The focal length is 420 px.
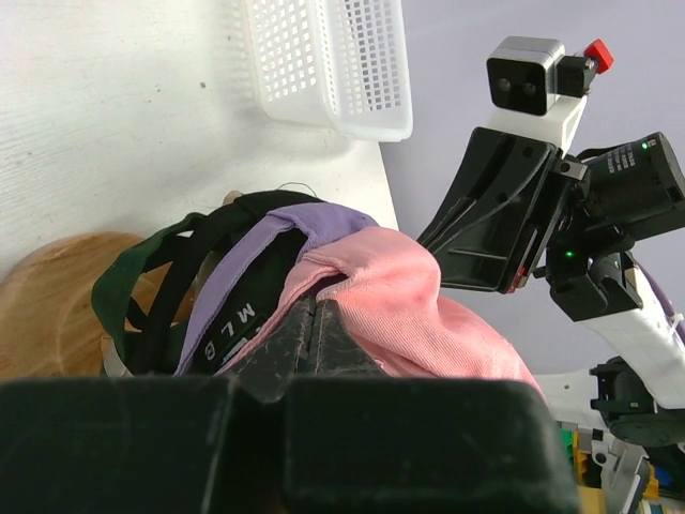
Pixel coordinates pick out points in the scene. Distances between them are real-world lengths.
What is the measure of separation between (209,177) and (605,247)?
1.140 ft

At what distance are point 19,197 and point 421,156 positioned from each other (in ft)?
2.201

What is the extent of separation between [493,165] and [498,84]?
0.056 meters

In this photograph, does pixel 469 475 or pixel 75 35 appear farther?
pixel 75 35

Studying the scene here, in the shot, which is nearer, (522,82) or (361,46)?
(522,82)

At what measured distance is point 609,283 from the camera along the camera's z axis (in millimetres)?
332

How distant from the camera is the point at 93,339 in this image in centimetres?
28.6

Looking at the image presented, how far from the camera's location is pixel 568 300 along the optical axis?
0.321 m

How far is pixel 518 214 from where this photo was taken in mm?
268

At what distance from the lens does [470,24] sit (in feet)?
2.211

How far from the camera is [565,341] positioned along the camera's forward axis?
85.8 cm

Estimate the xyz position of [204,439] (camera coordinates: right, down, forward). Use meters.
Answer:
(-0.011, 0.015, 0.034)

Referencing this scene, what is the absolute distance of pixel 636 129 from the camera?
64.9 cm

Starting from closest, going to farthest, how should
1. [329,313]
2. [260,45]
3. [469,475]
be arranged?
[469,475], [329,313], [260,45]

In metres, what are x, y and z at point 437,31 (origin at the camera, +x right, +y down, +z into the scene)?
(0.172, -0.384, 0.698)

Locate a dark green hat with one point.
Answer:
(130, 281)

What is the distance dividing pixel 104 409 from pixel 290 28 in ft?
1.501

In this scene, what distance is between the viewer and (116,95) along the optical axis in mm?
330
